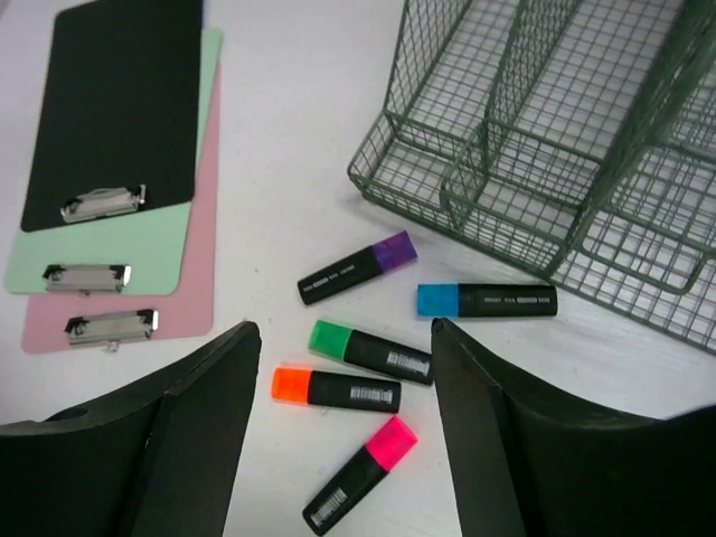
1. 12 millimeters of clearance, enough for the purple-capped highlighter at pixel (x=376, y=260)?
No.
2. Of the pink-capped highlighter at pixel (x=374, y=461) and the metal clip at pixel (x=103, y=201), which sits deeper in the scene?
metal clip
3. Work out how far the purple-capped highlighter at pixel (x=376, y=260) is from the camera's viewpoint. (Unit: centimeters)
37.0
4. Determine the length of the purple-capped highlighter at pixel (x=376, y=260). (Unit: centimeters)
10.5
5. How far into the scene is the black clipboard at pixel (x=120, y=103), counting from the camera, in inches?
19.8
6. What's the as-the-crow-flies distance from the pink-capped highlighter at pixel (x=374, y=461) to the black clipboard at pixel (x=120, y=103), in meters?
0.475
